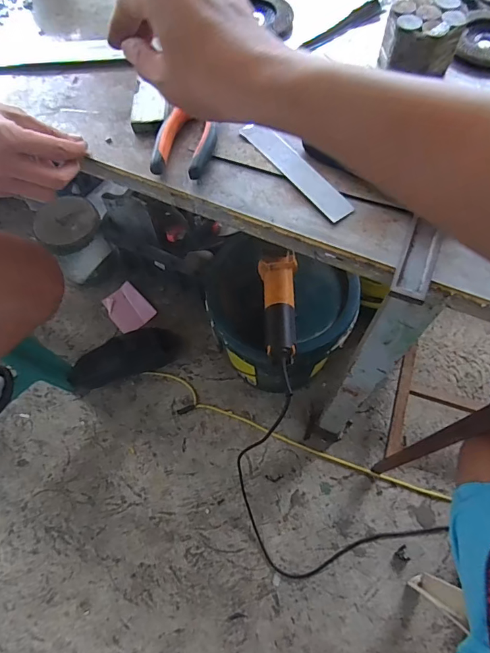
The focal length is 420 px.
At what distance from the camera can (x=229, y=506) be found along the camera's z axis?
0.968 meters

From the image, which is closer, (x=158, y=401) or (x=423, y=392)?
(x=423, y=392)

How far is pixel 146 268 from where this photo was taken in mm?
1234

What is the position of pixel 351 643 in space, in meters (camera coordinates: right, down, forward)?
(0.218, 0.652, 0.855)

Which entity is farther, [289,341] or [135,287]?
[135,287]

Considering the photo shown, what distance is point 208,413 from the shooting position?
1061mm

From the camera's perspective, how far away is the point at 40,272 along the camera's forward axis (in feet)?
1.889

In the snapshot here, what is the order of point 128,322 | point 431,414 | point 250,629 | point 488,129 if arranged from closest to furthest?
point 488,129 → point 250,629 → point 431,414 → point 128,322

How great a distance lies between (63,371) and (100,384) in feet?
0.320

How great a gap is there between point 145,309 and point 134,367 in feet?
0.586

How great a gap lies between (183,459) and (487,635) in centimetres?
70.0

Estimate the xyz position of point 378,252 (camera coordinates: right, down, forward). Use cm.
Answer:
(11.4, -6.3, 35.3)

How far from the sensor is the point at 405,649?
33.39 inches

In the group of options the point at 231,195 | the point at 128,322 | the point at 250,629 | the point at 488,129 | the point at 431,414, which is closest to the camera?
the point at 488,129

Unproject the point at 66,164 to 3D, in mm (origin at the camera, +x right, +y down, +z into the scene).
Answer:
(-168, -152, 391)

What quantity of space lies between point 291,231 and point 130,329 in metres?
0.888

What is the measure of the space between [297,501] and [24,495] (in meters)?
0.652

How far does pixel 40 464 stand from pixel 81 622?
35.8cm

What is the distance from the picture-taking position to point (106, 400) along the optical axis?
3.578 feet

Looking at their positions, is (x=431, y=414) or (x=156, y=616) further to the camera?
(x=431, y=414)

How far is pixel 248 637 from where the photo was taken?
862 mm

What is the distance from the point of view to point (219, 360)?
1.131m

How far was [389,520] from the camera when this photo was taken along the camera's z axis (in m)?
0.954
